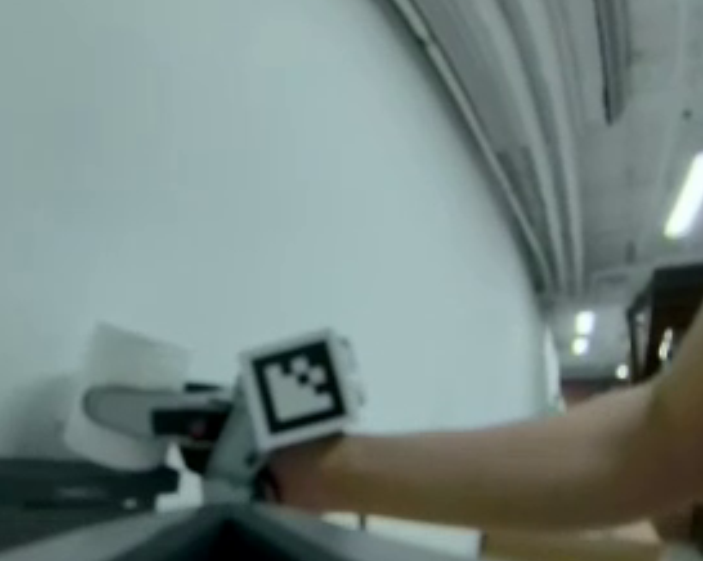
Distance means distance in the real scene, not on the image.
Compute the norm of the vector from the spot at (364, 178) to the spot at (47, 328).
0.725 m.

Are the camera and the spot at (70, 487) more than 0.1 m apart? Yes or no?
Yes.

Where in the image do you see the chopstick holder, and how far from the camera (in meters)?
Chopstick holder not visible.

What's the camera's distance to the roll at (135, 358)?
0.240 m.

